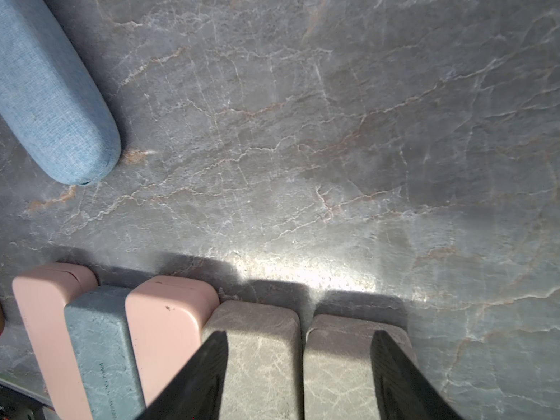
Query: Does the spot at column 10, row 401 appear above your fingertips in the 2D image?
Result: No.
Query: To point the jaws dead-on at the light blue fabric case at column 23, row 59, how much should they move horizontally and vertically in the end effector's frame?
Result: Shift 16.7 cm left and 9.9 cm up.
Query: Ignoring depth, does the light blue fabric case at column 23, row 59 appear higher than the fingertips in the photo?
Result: Yes.
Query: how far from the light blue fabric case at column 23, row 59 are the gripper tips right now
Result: I'd put it at 22.0 cm.
